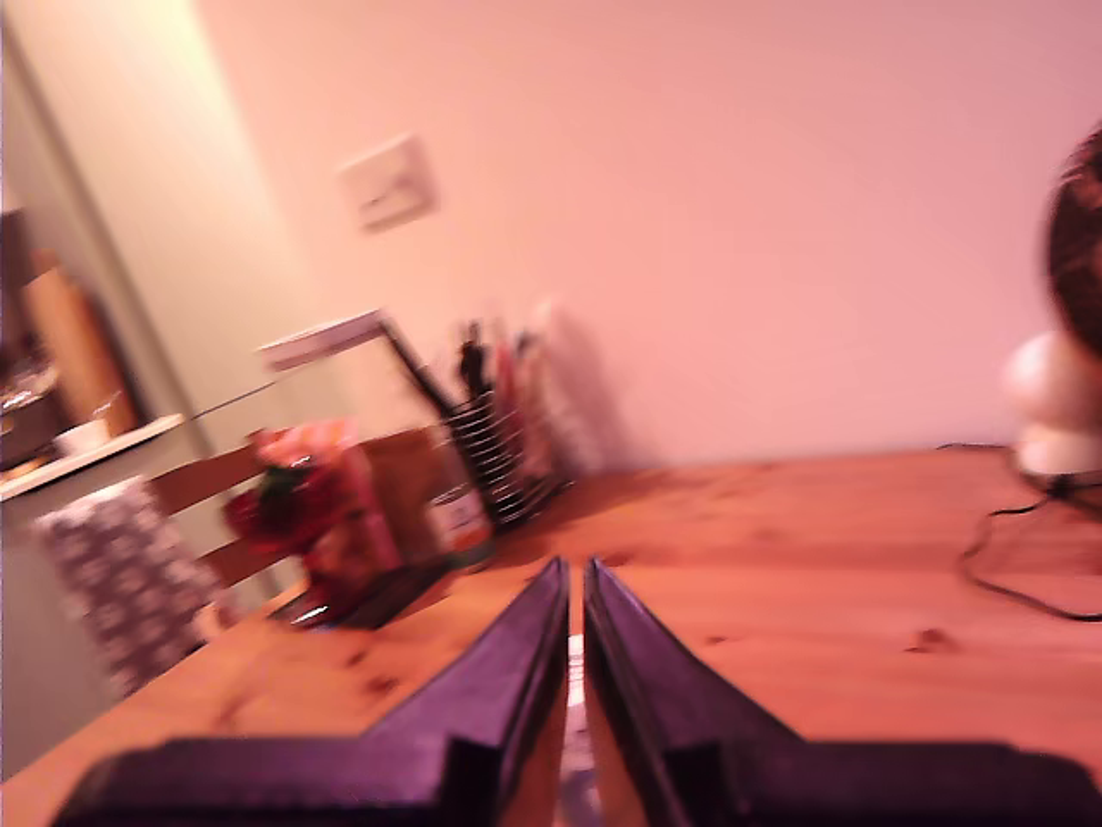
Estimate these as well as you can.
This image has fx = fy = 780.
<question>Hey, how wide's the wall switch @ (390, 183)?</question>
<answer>9.8 cm</answer>
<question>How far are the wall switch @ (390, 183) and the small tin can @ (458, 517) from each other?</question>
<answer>46.6 cm</answer>
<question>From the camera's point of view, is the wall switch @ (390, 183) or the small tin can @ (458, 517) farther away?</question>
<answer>The wall switch</answer>
